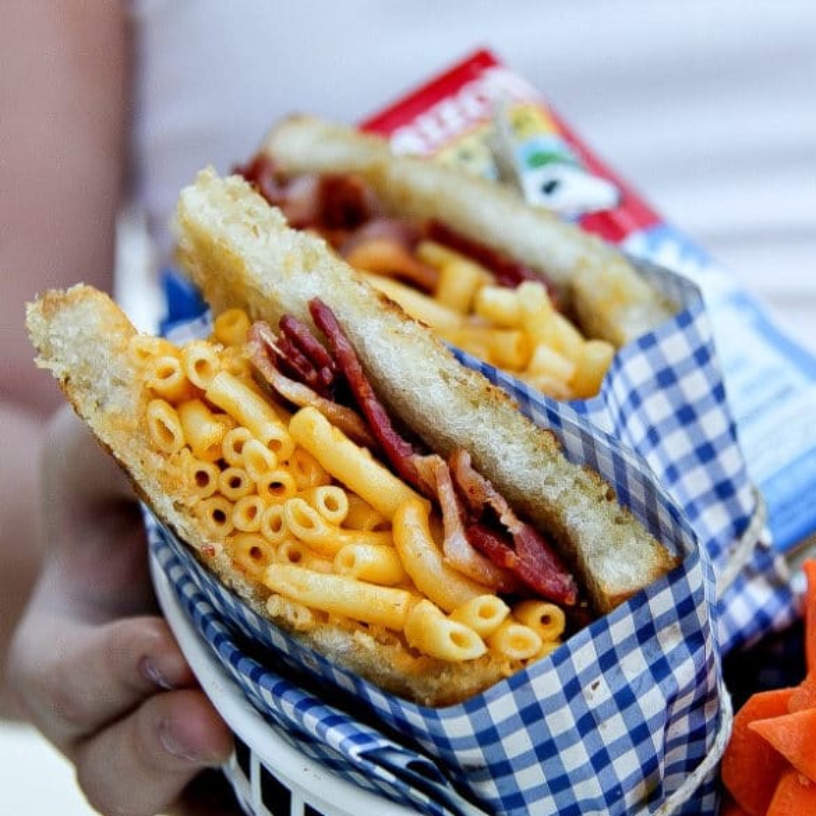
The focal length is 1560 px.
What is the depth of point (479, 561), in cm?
26.2
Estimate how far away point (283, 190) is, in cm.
38.8
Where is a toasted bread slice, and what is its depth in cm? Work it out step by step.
Position in the image: (123, 431)
Endpoints: (31, 314), (449, 703)
Size in the image = √((449 - 31)² + (703 - 314)²) = 571 px
Physical size ≈ 10.0 cm
Distance = focal length · physical size / size in the image = 1560 · 10.0 / 571 = 27.3 cm
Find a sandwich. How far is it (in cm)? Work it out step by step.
Position in the image: (345, 461)
Endpoints: (77, 288), (573, 628)
Size in the image = √((573 - 77)² + (628 - 288)²) = 601 px
Physical size ≈ 10.5 cm
Distance = focal length · physical size / size in the image = 1560 · 10.5 / 601 = 27.3 cm
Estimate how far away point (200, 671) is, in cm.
28.0
